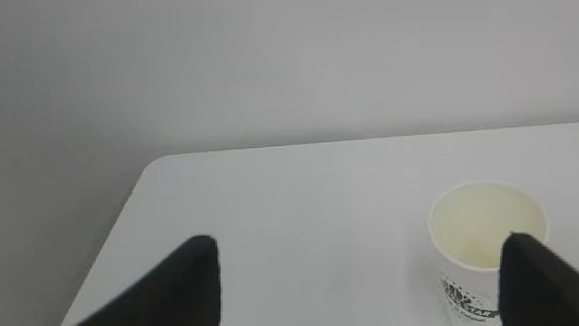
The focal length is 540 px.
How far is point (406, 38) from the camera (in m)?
0.605
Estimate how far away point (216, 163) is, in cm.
67.2
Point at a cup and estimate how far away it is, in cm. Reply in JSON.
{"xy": [474, 216], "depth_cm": 43.9}
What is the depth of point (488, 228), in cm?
44.3
